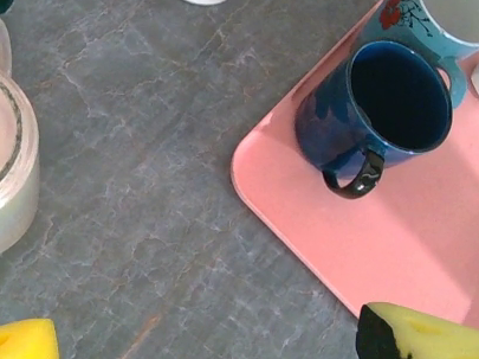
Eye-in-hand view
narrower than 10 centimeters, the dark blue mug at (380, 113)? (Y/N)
Y
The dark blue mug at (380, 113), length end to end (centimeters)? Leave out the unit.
11.3
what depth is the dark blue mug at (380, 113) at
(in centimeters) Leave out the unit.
39.5
